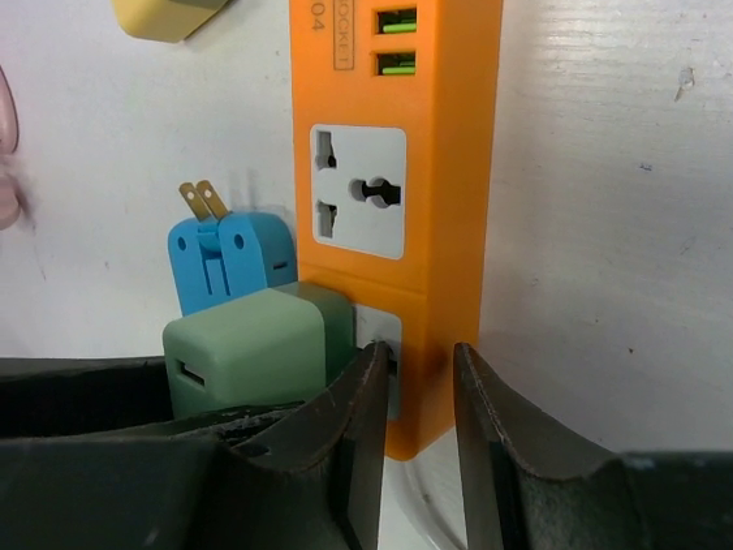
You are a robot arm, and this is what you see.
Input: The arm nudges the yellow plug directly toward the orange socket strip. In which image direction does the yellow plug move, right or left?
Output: Right.
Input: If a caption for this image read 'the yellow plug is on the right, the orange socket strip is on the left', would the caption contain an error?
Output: Yes.
